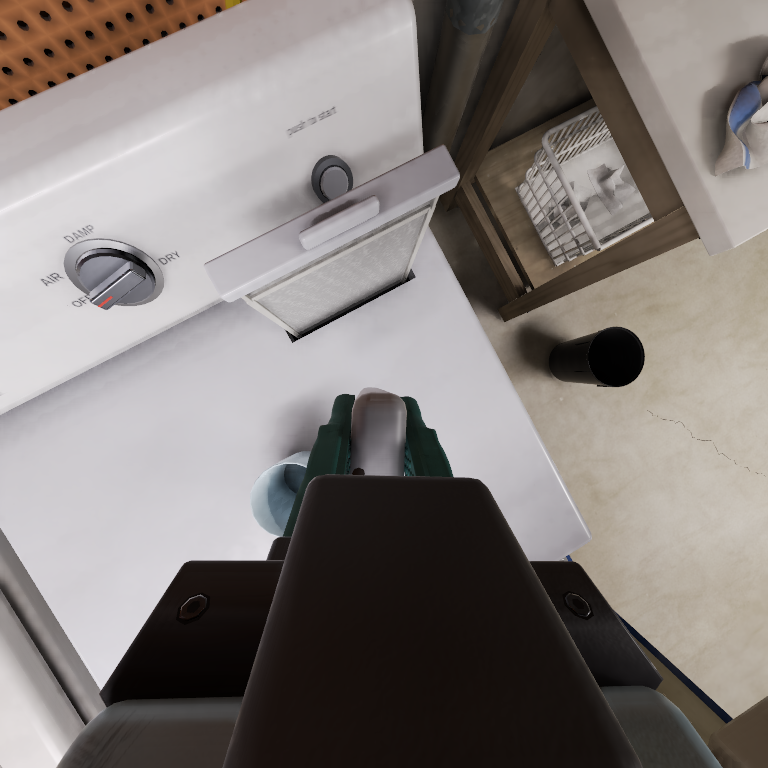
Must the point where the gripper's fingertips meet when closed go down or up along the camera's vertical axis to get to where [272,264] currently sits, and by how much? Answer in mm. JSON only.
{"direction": "up", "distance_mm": 98}

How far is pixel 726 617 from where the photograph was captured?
4.768ft

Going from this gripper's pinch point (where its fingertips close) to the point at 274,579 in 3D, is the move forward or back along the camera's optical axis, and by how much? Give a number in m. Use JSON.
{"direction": "back", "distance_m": 0.115}

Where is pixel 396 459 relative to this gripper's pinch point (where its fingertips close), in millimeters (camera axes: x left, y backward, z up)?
(-10, 50, -17)

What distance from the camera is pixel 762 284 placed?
146.1 cm

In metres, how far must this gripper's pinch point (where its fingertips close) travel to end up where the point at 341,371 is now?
0.244

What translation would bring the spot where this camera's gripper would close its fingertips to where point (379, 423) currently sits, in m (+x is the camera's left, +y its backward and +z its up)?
(-0.003, 0.051, -0.002)

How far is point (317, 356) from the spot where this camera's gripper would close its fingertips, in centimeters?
25.5

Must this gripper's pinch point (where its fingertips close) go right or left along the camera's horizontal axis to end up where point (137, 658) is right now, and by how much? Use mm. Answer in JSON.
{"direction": "left", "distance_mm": 31}

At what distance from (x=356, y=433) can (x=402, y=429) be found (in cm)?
1.9

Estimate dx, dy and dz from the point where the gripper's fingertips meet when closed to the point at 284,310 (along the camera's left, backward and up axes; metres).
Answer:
(0.103, -0.141, 0.094)

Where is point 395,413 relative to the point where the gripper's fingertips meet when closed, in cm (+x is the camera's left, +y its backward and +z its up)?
(-1.0, 5.0, 0.2)

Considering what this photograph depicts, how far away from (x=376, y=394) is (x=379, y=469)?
0.102 ft

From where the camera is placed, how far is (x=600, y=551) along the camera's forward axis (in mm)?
1406

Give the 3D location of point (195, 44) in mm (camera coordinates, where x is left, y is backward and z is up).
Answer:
(151, -228, 272)

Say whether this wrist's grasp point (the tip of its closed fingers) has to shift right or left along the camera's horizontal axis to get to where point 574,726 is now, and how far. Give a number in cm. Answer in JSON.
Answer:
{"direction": "right", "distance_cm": 2.0}

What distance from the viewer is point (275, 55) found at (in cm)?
22.6

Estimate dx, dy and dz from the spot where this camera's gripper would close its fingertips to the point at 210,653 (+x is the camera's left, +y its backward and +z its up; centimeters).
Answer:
(2.1, 12.6, -2.6)

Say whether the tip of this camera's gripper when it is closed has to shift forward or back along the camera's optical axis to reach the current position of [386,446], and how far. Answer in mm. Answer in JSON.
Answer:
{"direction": "back", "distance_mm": 51}

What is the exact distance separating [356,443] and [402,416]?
0.022 m
